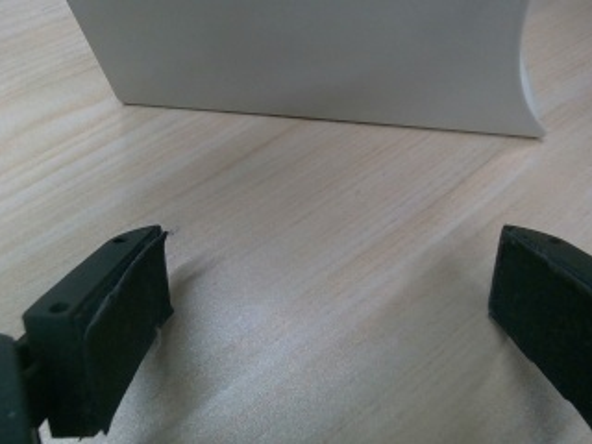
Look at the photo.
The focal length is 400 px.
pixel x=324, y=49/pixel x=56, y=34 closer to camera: Pixel x=324, y=49
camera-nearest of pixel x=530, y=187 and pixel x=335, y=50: Pixel x=335, y=50
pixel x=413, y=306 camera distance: 104 mm
